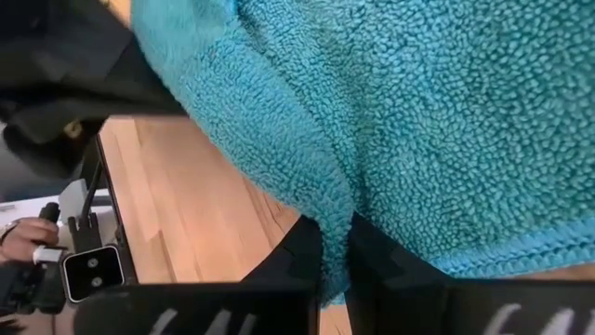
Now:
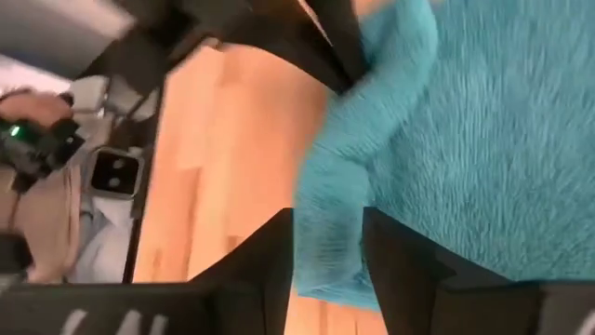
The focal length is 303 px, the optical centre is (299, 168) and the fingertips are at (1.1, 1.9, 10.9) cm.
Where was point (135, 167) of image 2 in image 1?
[113, 254]
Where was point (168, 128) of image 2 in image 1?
[124, 204]
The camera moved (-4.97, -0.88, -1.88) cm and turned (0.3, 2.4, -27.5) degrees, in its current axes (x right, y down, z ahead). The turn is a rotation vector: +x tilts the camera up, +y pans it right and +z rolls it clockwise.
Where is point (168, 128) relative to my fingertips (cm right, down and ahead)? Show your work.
Same point in image 1: (124, 204)
Lens distortion: small
Corrected for the turn = (124, 204) rotated by (-0.3, -2.4, 27.5) degrees = (110, 116)
Disparity in x = 110 - 168 = -58 px
Pixels from centre = 110 - 299 = -189 px
Depth = (focal length · move right - pixels from centre · move ahead) / disparity = (303 · (-4.97) - (-189) · (-1.88)) / (-58) = (-1505.91 - 355.32) / (-58) = -1861.23 / (-58) = 32.1 cm
Right of the camera = (x - centre x) · depth / focal length = (168 - 299) · 32.1 / 303 = -13.9 cm
Down from the camera = (y - centre y) · depth / focal length = (128 - 168) · 32.1 / 303 = -4.2 cm
Offset = (right, down, depth) - fingertips = (-13.9, -4.2, 32.1) - (1.1, 1.9, 10.9) = (-15.0, -6.1, 21.2) cm
Between the fingers? no
